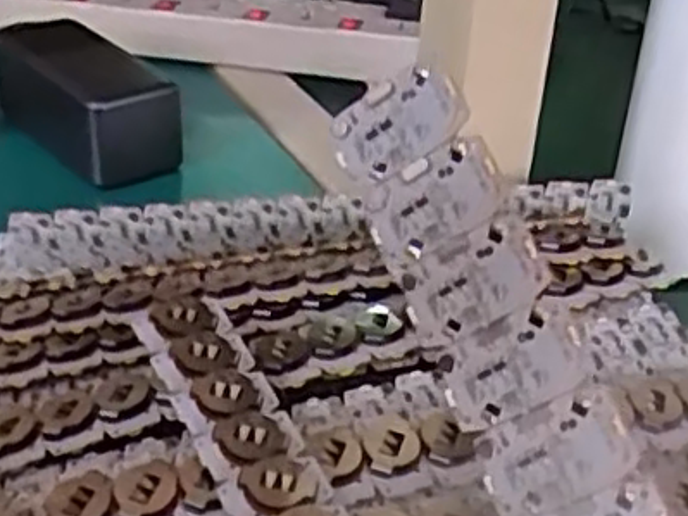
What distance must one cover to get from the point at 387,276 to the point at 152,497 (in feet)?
0.426

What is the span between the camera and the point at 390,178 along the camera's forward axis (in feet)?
0.710

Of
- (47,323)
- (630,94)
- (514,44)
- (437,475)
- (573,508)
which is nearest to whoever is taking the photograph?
(573,508)

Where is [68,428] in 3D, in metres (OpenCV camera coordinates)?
(-0.086, 0.053, 0.325)

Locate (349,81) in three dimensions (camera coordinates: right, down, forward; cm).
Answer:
(0.3, -11.2, 66.4)

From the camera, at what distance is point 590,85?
84.7 cm

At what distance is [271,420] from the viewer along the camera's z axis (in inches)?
12.15

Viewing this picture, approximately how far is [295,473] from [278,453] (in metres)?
0.010

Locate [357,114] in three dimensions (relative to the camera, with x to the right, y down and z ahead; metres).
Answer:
(0.003, -0.030, 0.220)

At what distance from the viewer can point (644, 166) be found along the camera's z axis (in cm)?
83.1

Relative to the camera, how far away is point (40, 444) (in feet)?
1.057

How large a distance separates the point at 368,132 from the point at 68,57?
1.319 ft

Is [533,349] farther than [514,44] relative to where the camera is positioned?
No

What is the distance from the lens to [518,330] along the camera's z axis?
203 mm

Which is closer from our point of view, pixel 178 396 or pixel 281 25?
pixel 178 396

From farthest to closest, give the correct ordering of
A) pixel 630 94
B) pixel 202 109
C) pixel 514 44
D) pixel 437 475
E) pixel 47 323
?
pixel 630 94
pixel 202 109
pixel 514 44
pixel 47 323
pixel 437 475

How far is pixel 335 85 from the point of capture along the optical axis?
668 mm

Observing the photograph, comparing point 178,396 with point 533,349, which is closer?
point 533,349

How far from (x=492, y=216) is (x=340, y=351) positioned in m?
0.158

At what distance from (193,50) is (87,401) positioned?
39.0 centimetres

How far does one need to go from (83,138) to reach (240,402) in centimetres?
26.6

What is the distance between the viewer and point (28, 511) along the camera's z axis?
12.03 inches

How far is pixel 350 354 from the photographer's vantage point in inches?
13.91
